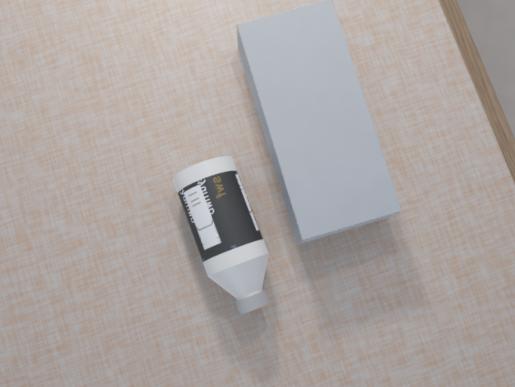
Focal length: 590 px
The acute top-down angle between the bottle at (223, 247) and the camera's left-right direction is 69 degrees.
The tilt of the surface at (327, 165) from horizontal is 0 degrees.
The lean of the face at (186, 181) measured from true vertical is 53 degrees.
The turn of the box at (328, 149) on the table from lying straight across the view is 74 degrees.
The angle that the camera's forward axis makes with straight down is 8 degrees.
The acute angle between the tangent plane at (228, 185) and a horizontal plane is 34 degrees.
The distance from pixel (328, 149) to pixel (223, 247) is 13 cm.
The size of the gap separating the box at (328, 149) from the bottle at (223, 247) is 3 cm.
